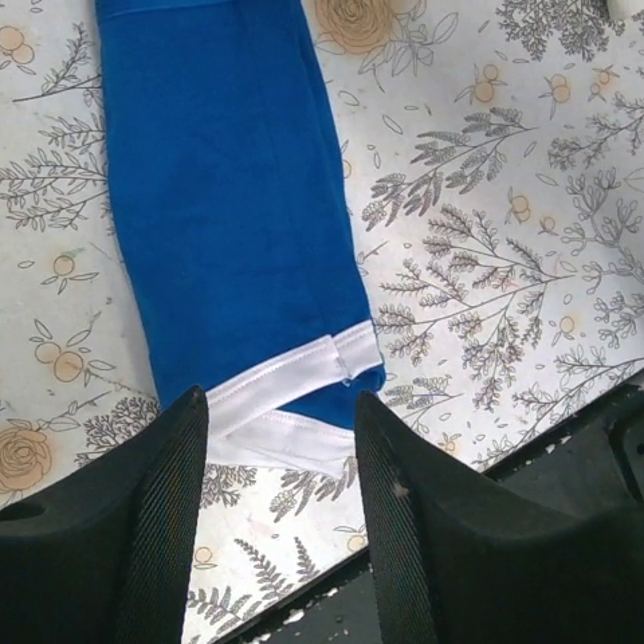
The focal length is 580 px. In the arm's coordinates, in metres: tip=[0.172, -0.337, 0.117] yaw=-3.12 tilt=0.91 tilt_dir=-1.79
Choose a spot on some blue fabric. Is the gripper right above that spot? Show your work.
Blue fabric: pixel (223, 146)
Where the gripper would land: (218, 373)
Gap right in the picture ≈ 0.002 m
Gap up in the picture ≈ 0.095 m
Picture right, in the arm's axes = (cos(yaw), sin(yaw)) = (cos(-3.12), sin(-3.12)) = (-1.000, -0.022)
Picture up, in the arm's axes = (-sin(yaw), cos(yaw)) = (0.022, -1.000)
Move = gap right · picture right + gap up · picture up = 0.002 · (-1.000, -0.022) + 0.095 · (0.022, -1.000) = (0.000, -0.095) m
New position = tip + move = (0.172, -0.337) + (0.000, -0.095) = (0.172, -0.432) m
Length of the move = √(0.000² + (-0.095)²) = 0.095 m
Lined up (within 0.02 m)? 0.095 ≥ 0.02, so no
